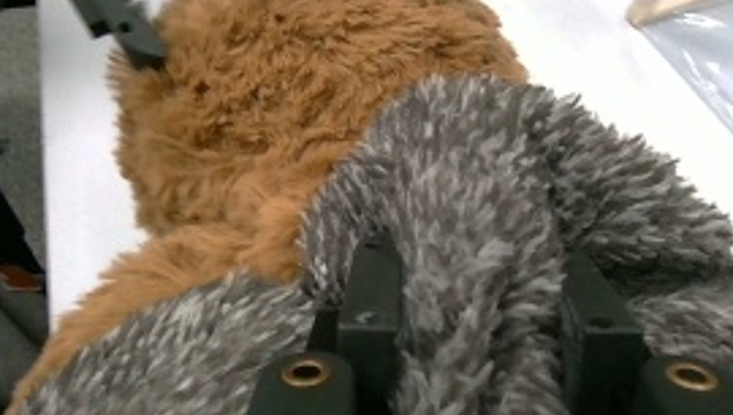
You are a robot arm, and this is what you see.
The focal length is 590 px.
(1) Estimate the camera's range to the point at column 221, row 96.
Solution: 19.2 cm
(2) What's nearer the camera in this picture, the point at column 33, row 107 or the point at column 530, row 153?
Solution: the point at column 530, row 153
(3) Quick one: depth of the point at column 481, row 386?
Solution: 7.1 cm
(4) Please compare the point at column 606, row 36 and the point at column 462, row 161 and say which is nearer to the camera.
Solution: the point at column 462, row 161
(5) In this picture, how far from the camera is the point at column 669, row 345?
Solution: 8.6 cm
